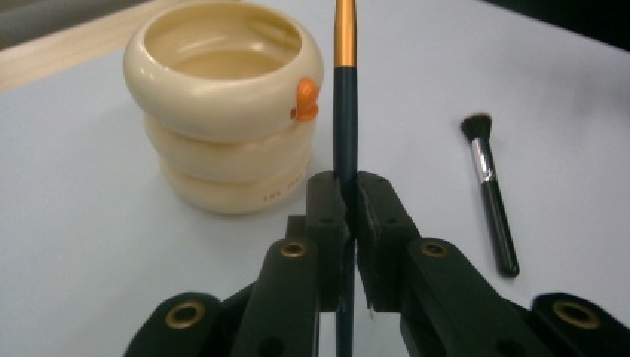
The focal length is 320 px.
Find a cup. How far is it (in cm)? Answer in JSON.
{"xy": [223, 63], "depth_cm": 20.7}
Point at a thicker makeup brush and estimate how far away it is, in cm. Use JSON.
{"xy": [477, 122], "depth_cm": 27.8}
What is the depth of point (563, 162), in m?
0.28
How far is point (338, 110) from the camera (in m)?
0.09
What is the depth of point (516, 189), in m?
0.26
